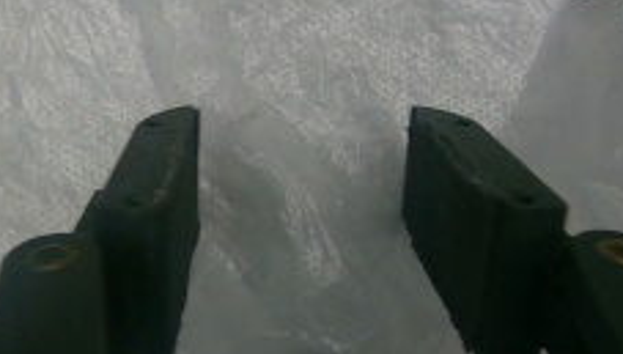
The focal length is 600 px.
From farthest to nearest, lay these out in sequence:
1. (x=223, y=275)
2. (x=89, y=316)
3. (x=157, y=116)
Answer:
(x=223, y=275), (x=157, y=116), (x=89, y=316)

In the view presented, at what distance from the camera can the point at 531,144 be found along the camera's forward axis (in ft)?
0.375

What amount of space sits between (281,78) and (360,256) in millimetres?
38

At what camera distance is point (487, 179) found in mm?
77

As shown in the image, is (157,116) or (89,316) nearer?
(89,316)

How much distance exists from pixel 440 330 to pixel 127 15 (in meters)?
0.085

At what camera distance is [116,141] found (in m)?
0.114

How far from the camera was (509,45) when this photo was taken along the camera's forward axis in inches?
4.83

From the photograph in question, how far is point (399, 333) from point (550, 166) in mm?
40

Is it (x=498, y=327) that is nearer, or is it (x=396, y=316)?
(x=498, y=327)

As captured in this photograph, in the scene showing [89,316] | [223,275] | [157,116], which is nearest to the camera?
[89,316]

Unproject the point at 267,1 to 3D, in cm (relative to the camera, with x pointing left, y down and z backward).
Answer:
(0.9, -3.6, -12.1)

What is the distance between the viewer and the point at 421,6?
0.122 m

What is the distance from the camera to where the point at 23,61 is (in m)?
0.117

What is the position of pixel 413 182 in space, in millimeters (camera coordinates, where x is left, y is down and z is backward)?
(-15, 1, -95)

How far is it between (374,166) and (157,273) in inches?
2.27

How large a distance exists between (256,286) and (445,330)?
0.035m

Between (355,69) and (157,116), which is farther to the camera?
(355,69)

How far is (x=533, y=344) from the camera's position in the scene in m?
0.078

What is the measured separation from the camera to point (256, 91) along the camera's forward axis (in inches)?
4.69

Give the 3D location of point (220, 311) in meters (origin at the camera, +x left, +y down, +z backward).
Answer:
(0.017, 0.025, -0.114)

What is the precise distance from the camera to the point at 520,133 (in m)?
0.114
